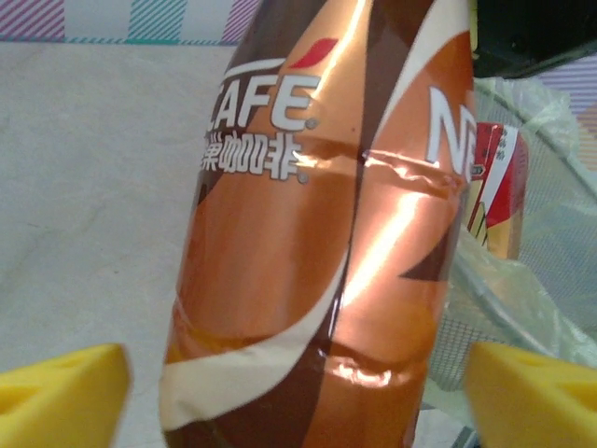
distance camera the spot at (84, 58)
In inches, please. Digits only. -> 19.3
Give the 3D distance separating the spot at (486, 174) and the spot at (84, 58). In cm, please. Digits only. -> 51.6
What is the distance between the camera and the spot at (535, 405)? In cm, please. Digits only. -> 6.8
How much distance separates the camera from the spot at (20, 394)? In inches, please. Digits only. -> 2.7
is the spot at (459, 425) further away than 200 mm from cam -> yes
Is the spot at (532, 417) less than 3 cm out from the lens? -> no
